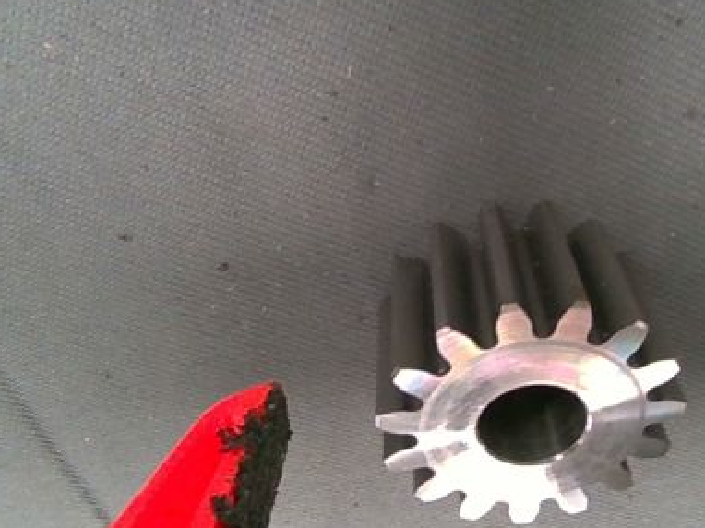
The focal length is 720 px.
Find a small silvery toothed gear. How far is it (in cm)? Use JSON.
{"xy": [521, 390], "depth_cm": 9.5}
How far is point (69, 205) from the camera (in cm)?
9.9
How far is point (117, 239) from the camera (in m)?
0.102
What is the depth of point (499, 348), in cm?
8.4
